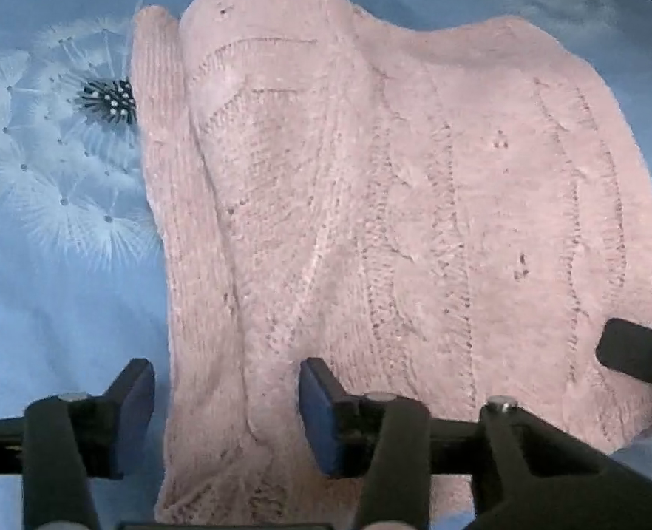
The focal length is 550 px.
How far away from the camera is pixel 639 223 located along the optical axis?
0.206m

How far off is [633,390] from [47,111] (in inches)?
11.00

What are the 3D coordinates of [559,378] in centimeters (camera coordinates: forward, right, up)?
(18.4, 8.5, -4.0)

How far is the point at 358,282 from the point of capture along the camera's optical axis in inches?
6.70

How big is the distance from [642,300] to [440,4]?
247 mm

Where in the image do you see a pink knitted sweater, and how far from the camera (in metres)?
[412,194], 0.187 metres

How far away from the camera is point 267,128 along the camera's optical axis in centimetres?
18.1

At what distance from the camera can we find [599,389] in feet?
0.620

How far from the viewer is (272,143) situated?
0.591 feet

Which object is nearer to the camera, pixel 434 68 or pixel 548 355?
pixel 548 355

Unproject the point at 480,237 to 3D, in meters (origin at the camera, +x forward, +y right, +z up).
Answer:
(0.188, 0.054, 0.009)

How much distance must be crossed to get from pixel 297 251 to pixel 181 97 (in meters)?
0.080

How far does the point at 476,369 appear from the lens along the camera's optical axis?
0.175 meters

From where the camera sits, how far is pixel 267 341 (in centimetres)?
15.2

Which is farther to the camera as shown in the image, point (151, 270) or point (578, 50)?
point (578, 50)

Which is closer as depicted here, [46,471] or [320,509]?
[46,471]

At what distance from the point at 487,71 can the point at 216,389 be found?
0.176 meters

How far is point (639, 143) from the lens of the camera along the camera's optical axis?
0.352m
